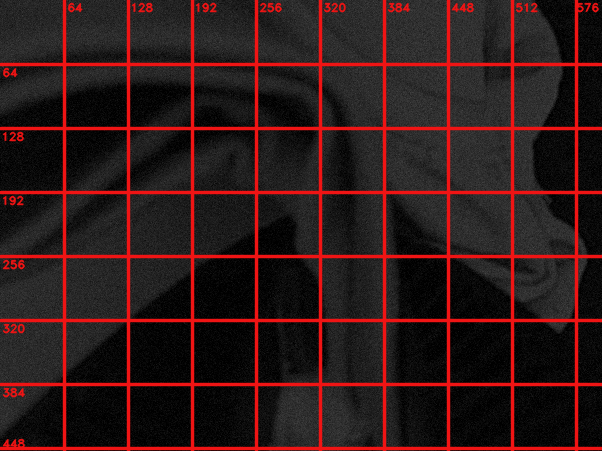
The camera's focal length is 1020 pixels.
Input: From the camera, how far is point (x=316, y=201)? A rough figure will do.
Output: About 123 millimeters
